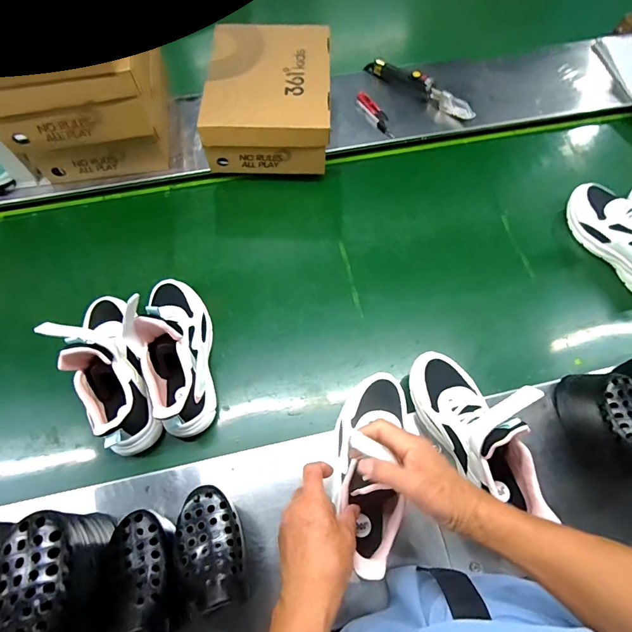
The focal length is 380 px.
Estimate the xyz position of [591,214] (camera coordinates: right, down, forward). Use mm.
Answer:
(525, -192, 726)

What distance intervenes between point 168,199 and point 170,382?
1.345 feet

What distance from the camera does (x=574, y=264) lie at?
0.742 meters

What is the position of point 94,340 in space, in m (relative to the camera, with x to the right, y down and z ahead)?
(-0.302, 0.033, 0.520)

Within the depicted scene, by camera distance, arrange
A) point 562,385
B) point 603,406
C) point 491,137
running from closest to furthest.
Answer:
point 603,406
point 562,385
point 491,137

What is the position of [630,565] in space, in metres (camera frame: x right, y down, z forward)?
(0.241, 0.192, 0.293)

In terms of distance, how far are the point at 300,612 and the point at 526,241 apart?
732mm

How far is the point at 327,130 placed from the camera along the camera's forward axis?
0.691 meters

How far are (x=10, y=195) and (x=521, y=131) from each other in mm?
1103

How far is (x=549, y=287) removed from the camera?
2.361 feet

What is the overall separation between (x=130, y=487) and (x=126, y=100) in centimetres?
58.8

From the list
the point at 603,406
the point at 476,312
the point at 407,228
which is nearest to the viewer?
the point at 603,406

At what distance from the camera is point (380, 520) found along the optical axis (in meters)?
0.501

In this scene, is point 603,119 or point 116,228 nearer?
point 116,228

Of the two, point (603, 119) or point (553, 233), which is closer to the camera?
point (553, 233)

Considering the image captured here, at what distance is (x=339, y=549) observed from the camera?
1.219 feet

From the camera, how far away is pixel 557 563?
1.048 ft

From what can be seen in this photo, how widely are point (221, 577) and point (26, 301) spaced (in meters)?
0.600

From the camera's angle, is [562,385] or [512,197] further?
[512,197]

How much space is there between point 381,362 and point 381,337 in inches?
1.83

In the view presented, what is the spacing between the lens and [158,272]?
0.717 metres

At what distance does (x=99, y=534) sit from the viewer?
46.3 centimetres

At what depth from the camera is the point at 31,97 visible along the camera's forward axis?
1.845 feet
